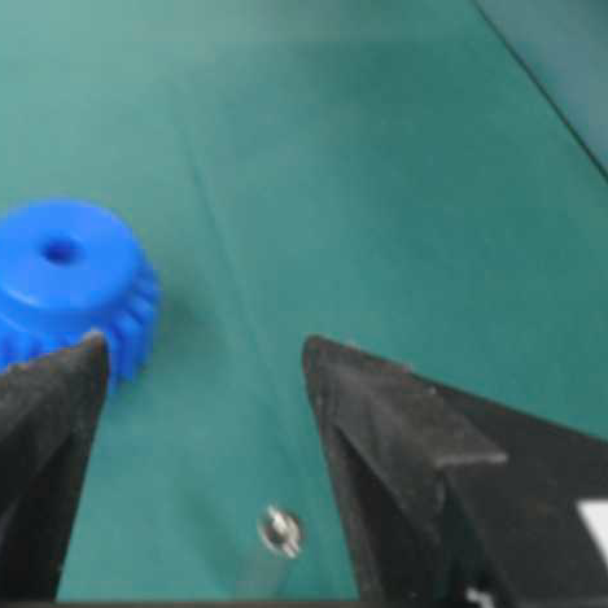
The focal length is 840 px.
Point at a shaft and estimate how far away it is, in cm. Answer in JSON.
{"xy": [280, 532], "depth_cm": 25.1}
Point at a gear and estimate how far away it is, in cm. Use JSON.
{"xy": [60, 292], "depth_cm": 26.1}
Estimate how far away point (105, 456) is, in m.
0.271
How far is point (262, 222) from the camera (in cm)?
36.1
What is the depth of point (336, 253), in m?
0.353
